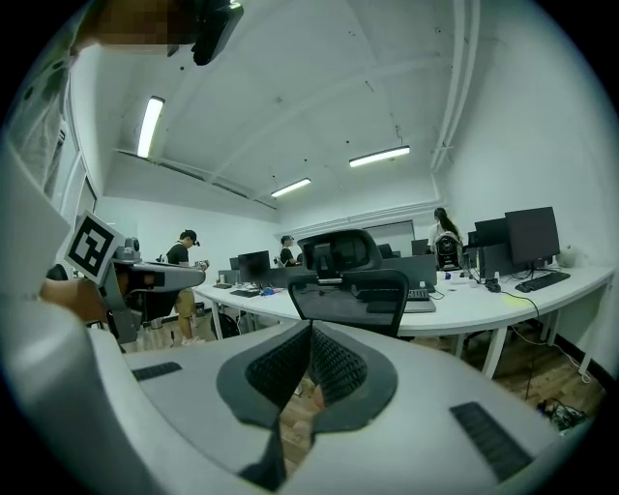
range to the office chair near <353, 281> - 48 cm
point-to-point distance the office chair near <353, 281>–the spot at <318, 182> - 428 cm
the spot at <392, 151>–the spot at <334, 150> distance - 133 cm
the spot at <334, 150>-the spot at <392, 151> closer to camera - the spot at <392, 151>
the spot at <388, 210> camera distance - 351 cm
closer one (the spot at <318, 182>, the spot at <388, 196>) - the spot at <388, 196>
